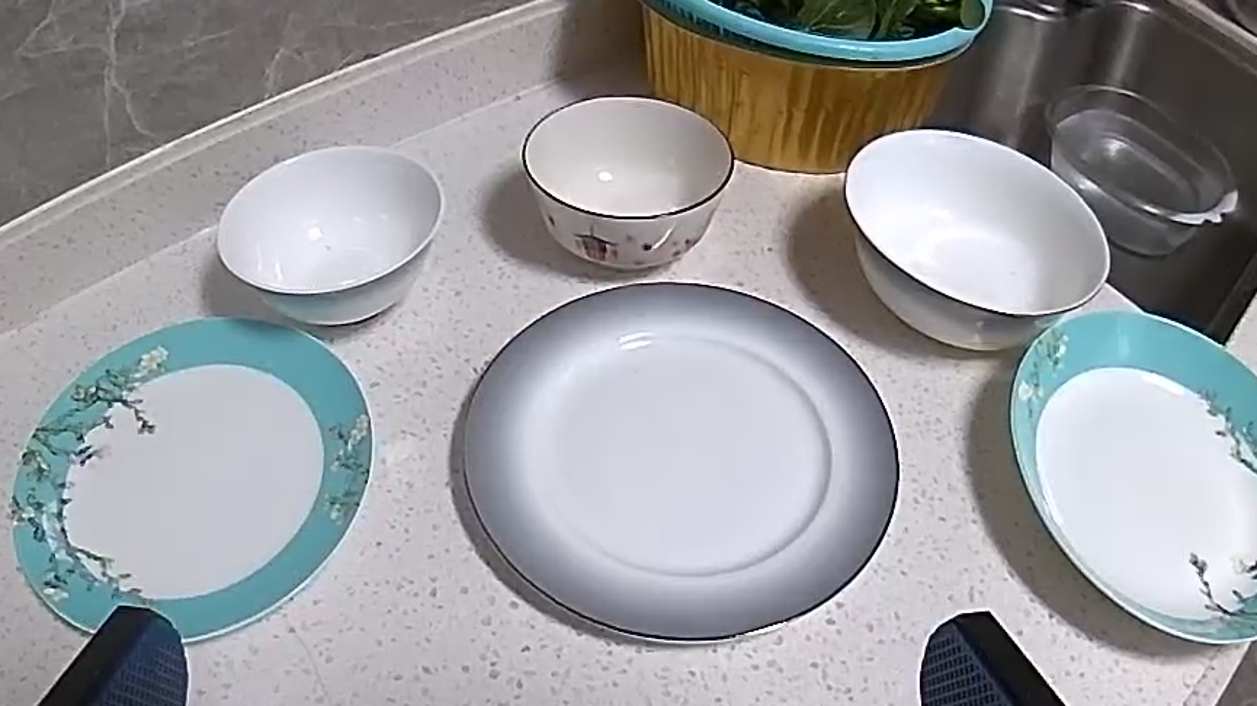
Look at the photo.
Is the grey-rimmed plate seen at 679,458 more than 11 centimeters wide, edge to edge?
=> yes
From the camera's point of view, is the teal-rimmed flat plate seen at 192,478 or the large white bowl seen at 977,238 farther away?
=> the large white bowl
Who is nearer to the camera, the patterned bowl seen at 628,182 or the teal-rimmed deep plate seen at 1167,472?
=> the teal-rimmed deep plate
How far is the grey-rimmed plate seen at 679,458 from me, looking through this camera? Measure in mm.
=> around 482 millimeters
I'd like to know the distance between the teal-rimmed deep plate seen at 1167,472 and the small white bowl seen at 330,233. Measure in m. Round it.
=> around 0.58 meters
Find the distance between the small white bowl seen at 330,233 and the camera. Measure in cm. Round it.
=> around 58 centimeters
